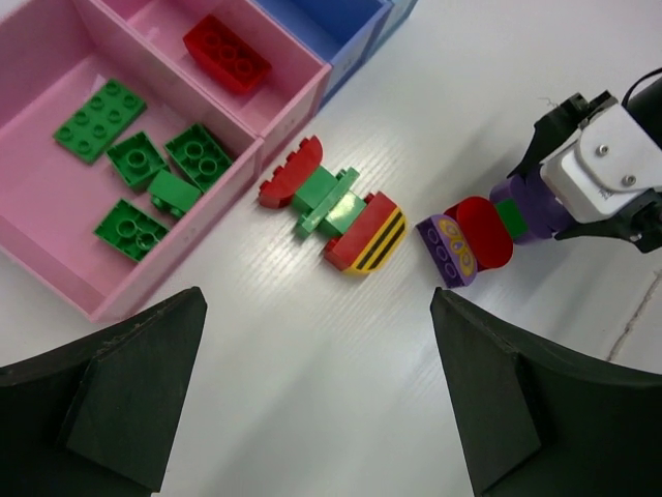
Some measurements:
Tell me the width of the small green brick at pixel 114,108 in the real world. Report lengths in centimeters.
3.2

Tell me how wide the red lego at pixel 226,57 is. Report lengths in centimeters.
3.7

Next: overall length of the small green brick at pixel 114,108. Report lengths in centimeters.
6.3

